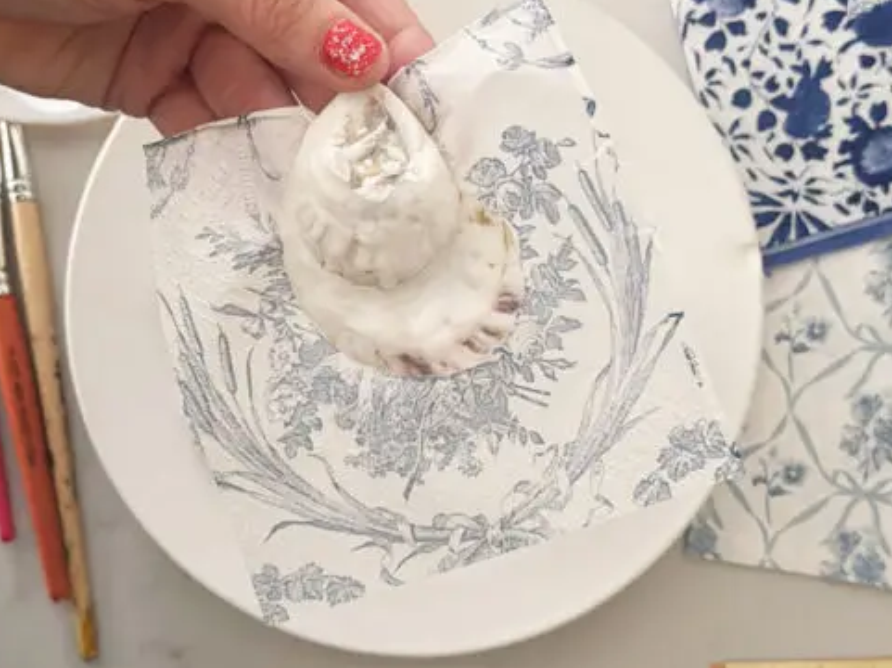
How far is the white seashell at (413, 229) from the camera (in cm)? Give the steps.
Edge pixels: (307, 127), (486, 354)
Real size ≈ 11.1 cm
Apparent size = √((486 - 307)² + (354 - 127)²) = 289 px
Focal length ≈ 1530 px
Distance = focal length · real size / apparent size = 1530 · 11.1 / 289 = 58.8 cm
